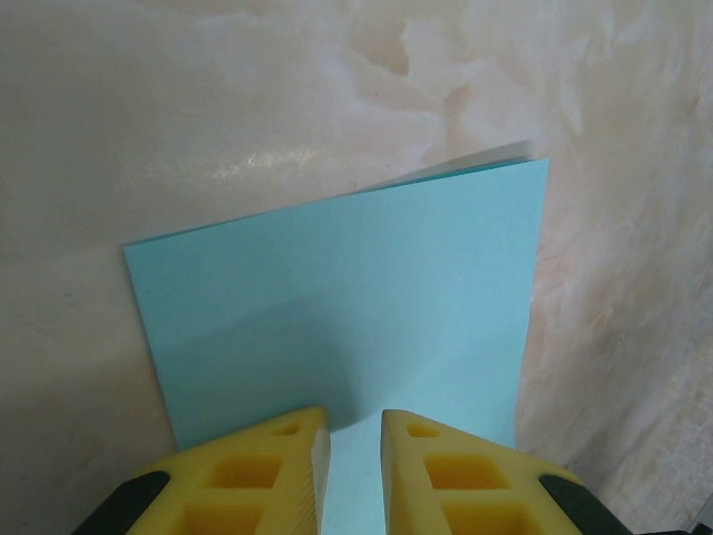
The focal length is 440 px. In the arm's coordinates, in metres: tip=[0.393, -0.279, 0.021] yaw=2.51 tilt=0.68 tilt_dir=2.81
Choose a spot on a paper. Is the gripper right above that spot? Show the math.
Paper: pixel (362, 303)
Where the gripper would land: (340, 421)
Error right in the image ≈ 0.005 m
Error up in the image ≈ 0.027 m
Image right, in the arm's axes = (cos(yaw), sin(yaw)) = (cos(2.51), sin(2.51)) = (-0.807, 0.590)
Image up, in the arm's axes = (-sin(yaw), cos(yaw)) = (-0.590, -0.807)
Move = error right × image right + error up × image up = 0.005 × (-0.807, 0.590) + 0.027 × (-0.590, -0.807) = (-0.020, -0.019) m
Target = tip + move = (0.393, -0.279) + (-0.020, -0.019) = (0.373, -0.298) m
Distance to move = √((-0.020)² + (-0.019)²) = 0.028 m
Lined up (within 0.02 m)? 0.028 ≥ 0.02, so no
